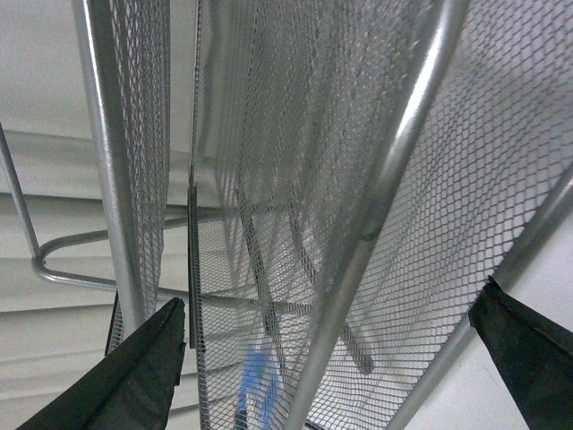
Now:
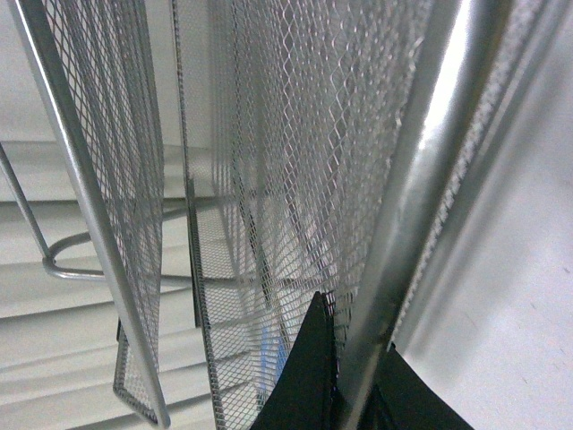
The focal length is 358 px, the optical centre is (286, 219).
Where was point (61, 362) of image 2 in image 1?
[36, 364]
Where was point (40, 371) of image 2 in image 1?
[13, 372]
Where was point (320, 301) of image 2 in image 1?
on the gripper
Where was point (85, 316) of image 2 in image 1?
[68, 318]
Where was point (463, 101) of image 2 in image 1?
moved
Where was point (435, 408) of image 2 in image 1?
on the gripper
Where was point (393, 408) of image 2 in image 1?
on the gripper
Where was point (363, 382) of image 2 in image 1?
on the gripper
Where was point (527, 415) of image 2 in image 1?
out of view
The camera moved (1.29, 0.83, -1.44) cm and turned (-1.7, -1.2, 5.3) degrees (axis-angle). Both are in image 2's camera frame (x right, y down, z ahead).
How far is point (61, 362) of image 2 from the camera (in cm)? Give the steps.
Match in image 1: (36, 364)
Lens distortion: small
With the camera's turn undone = (36, 364) rotated by (1.7, 1.2, -5.3) degrees = (63, 371)
Parallax in y = 371 − 362 = 9 px, too small to triangulate
Depth ≈ 54.0 cm
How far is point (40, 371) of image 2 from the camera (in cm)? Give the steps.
Match in image 1: (13, 372)
Lens distortion: small
With the camera's turn undone = (13, 372) rotated by (1.7, 1.2, -5.3) degrees = (42, 381)
Parallax in y = 381 − 371 = 10 px
Pixels from centre = 381 − 219 = 162 px
Depth = (focal length × move down − pixels from centre × move ahead) ÷ parallax = (358 × 0.83 − 162 × (-1.44)) ÷ 10 = (297.14 − (-233.28)) ÷ 10 = 530.42 ÷ 10 = 53.0 cm
